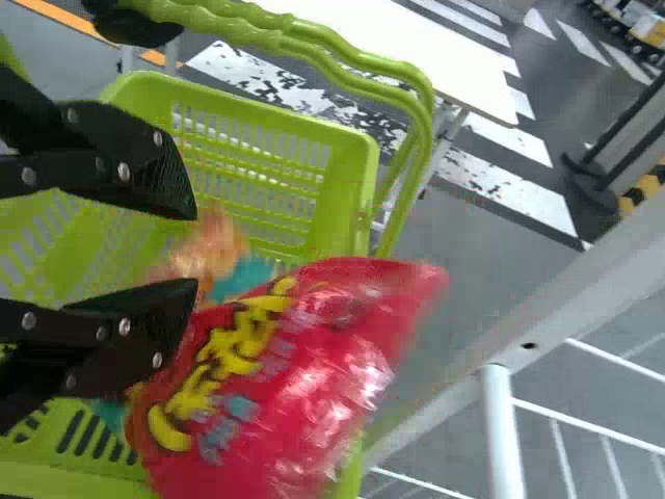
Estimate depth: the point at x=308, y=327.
7.9 in
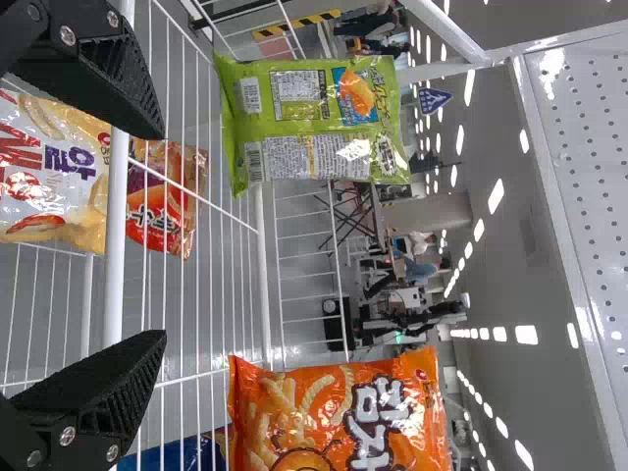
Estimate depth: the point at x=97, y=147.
18.3 in
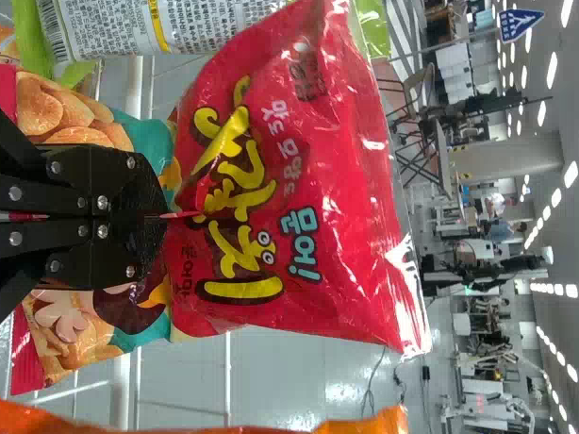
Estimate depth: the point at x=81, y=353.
6.6 in
